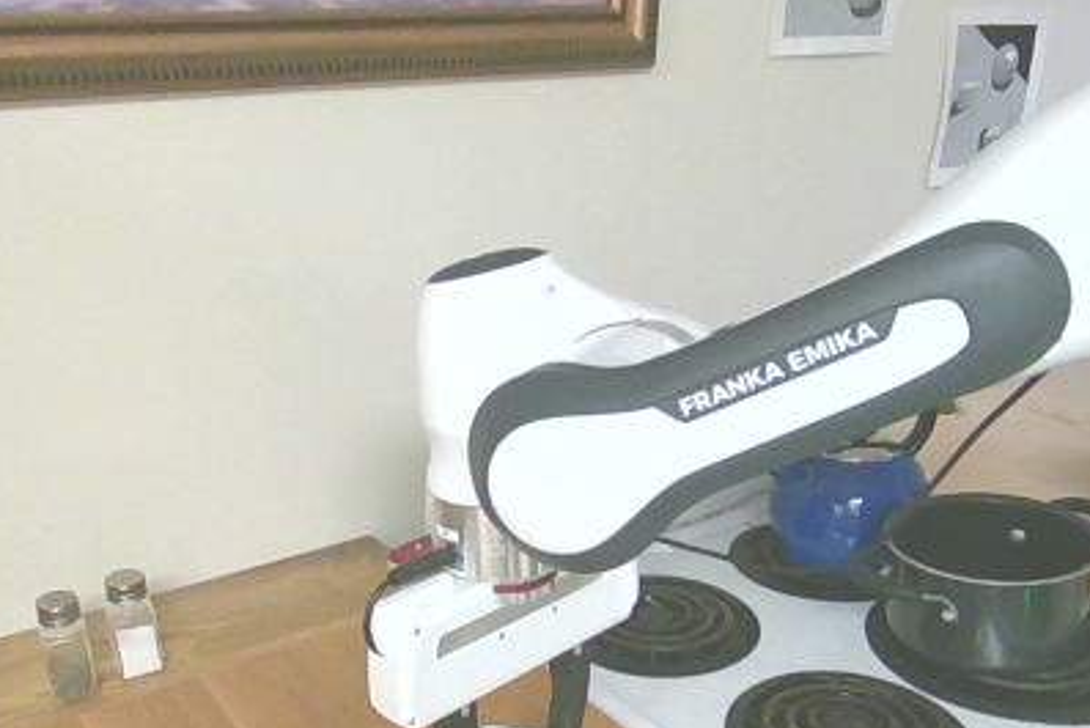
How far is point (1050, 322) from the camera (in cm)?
40.7
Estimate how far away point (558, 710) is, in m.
0.739
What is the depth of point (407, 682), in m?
0.617
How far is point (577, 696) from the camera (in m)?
0.729
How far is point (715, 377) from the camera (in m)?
0.449
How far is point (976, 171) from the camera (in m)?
0.439
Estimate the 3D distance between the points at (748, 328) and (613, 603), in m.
0.301
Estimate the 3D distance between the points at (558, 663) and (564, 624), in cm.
4.4
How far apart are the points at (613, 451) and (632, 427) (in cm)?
1.3
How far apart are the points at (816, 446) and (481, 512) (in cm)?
21.1
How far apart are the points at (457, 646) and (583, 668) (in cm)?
12.3
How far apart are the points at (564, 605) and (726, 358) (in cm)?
27.1
